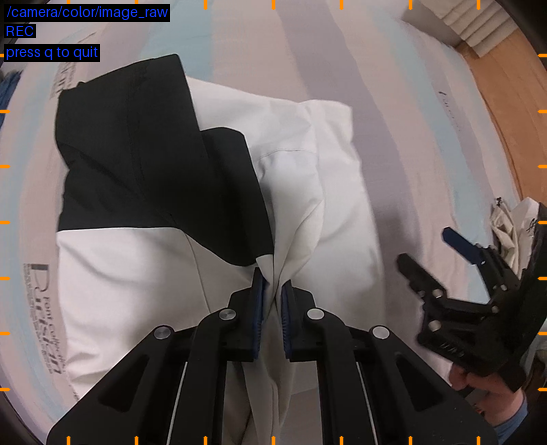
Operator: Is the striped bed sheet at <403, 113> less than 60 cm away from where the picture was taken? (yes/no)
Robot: yes
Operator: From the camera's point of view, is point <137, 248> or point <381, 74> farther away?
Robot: point <381, 74>
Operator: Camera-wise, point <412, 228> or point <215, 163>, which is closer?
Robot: point <215, 163>
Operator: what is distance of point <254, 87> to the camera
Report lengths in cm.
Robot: 25.8
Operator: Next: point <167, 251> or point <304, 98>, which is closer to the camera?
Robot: point <167, 251>
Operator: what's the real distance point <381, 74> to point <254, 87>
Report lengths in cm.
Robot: 31.3
